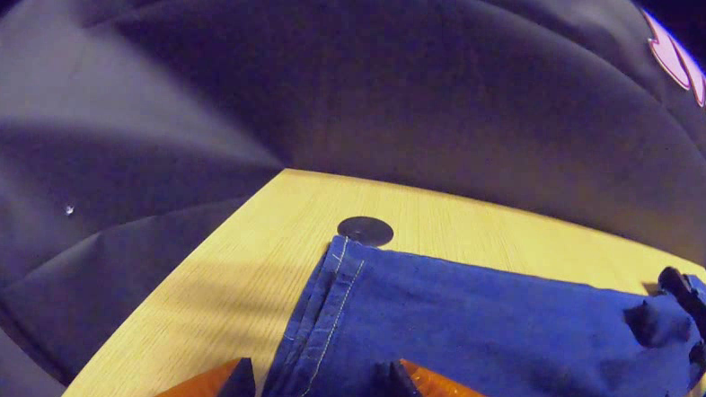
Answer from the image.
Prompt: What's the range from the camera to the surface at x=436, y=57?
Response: 249 mm

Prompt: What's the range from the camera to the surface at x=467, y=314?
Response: 185 mm

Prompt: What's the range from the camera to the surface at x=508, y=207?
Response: 347 mm

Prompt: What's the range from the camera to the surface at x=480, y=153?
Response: 310 mm

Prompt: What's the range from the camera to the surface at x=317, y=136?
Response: 342 mm

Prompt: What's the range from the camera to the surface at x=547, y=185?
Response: 307 mm

